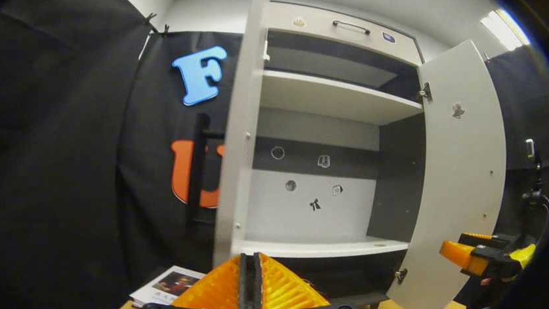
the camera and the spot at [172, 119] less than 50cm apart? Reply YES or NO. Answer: NO.
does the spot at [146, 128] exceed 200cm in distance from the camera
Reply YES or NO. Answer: NO.
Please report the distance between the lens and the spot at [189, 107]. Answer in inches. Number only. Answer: 29.7
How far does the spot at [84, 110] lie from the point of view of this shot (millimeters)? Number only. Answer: 464
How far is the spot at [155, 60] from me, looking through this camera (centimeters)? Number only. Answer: 75.9
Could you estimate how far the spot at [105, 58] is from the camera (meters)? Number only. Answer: 0.505
